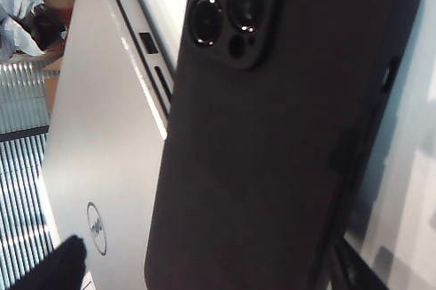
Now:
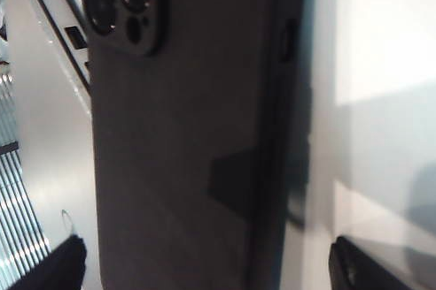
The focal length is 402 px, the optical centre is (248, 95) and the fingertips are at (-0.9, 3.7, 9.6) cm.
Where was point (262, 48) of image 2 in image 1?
[367, 78]
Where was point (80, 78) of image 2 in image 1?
[150, 79]
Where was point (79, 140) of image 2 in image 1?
[134, 135]
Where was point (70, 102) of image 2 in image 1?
[135, 100]
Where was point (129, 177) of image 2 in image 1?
[199, 174]
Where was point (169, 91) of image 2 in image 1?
[262, 103]
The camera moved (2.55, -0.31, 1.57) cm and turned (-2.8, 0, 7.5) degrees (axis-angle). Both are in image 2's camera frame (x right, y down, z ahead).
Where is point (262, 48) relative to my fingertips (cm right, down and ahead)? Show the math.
Same point in image 1: (367, 78)
Lens distortion: small
With the camera's turn undone = (367, 78) rotated by (2.8, 0, -7.5) degrees = (363, 43)
Parallax in x = 363 − 262 = 101 px
Pixels from centre = 363 − 248 = 115 px
Depth = (focal length × move right − pixels from centre × move ahead) ÷ parallax = (402 × 2.55 − 115 × 1.57) ÷ 101 = (1025.1 − 180.55) ÷ 101 = 844.55 ÷ 101 = 8.4 cm
Right of the camera = (x − centre x) × depth ÷ focal length = (262 − 248) × 8.4 ÷ 402 = 0.3 cm
Down from the camera = (y − centre y) × depth ÷ focal length = (48 − 95) × 8.4 ÷ 402 = -1.0 cm
Offset = (right, down, depth) − fingertips = (0.3, -1.0, 8.4) − (-0.9, 3.7, 9.6) = (1.2, -4.7, -1.2) cm
Between the fingers? no
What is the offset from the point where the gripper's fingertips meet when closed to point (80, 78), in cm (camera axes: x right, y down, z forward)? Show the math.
Same point in image 1: (150, 79)
Lens distortion: small
With the camera's turn undone = (150, 79) rotated by (2.8, 0, -7.5) degrees = (147, 72)
Parallax in x = 147 − 80 = 67 px
Pixels from centre = 147 − 248 = -101 px
Depth = (focal length × move right − pixels from centre × move ahead) ÷ parallax = (402 × 2.55 − (-101) × 1.57) ÷ 67 = (1025.1 − (-158.57)) ÷ 67 = 1183.67 ÷ 67 = 17.7 cm
Right of the camera = (x − centre x) × depth ÷ focal length = (80 − 248) × 17.7 ÷ 402 = -7.4 cm
Down from the camera = (y − centre y) × depth ÷ focal length = (78 − 95) × 17.7 ÷ 402 = -0.7 cm
Offset = (right, down, depth) − fingertips = (-7.4, -0.7, 17.7) − (-0.9, 3.7, 9.6) = (-6.5, -4.4, 8.1) cm
Between the fingers? no
